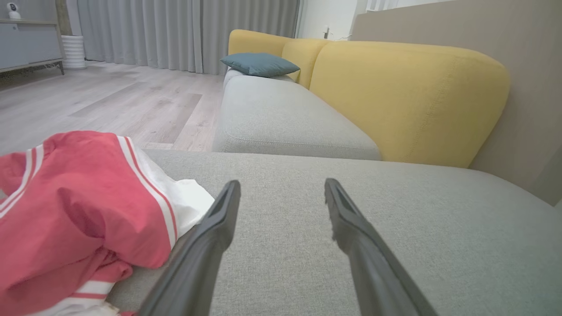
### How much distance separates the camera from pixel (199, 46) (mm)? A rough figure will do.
3184 mm

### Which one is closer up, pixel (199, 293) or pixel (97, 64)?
Pixel (199, 293)

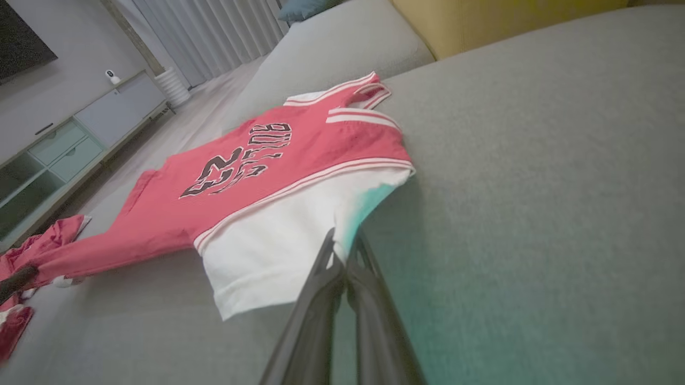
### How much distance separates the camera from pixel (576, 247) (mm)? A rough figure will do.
143 mm

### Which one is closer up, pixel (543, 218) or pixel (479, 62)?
Pixel (543, 218)

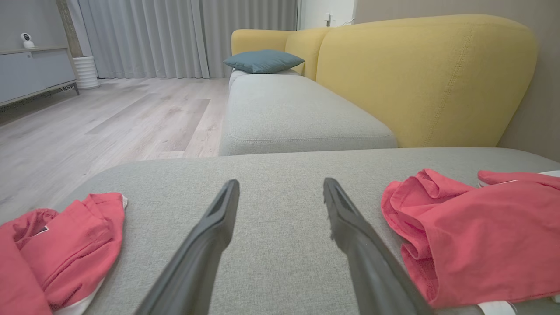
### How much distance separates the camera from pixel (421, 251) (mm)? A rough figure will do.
200 mm

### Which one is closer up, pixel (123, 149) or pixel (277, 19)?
Pixel (123, 149)

